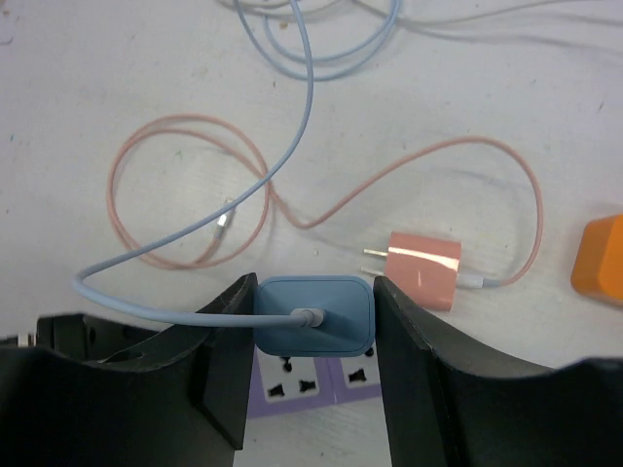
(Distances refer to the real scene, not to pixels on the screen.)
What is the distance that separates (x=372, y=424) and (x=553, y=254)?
0.16 metres

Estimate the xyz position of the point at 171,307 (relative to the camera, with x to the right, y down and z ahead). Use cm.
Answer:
(-10.7, 5.0, 27.7)

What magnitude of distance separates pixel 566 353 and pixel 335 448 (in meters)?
0.15

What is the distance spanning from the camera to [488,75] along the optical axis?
255 mm

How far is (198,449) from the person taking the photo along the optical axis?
75 millimetres

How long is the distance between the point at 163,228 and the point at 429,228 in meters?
0.19

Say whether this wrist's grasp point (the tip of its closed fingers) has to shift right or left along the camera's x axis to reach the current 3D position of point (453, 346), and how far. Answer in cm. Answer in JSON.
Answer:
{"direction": "right", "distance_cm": 2.9}

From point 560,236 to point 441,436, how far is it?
0.710 feet

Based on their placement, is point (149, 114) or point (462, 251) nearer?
point (462, 251)

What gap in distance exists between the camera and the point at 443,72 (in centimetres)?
26.1

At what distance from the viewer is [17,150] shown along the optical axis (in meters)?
0.32

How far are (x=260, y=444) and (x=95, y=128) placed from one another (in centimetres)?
27.2

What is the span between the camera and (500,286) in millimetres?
238

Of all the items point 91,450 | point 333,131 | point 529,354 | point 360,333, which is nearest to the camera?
point 91,450

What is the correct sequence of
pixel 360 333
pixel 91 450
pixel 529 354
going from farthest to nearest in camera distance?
pixel 529 354, pixel 360 333, pixel 91 450

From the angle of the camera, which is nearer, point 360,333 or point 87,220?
point 360,333

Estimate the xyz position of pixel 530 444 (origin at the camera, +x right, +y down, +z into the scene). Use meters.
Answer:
(0.025, 0.024, 0.044)

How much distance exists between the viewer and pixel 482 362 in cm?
6.7

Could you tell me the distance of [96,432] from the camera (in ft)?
0.15

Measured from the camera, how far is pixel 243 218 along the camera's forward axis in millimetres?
275

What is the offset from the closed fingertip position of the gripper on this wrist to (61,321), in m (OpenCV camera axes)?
(-0.103, 0.015, 0.004)

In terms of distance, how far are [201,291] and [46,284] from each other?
0.13 m

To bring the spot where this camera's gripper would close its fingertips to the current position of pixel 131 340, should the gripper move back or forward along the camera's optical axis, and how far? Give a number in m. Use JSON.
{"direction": "forward", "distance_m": 0.047}

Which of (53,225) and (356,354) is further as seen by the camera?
(53,225)

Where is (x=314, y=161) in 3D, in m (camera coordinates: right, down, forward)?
(-0.003, -0.055, 0.270)

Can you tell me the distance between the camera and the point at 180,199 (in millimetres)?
285

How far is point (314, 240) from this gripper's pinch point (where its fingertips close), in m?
0.12
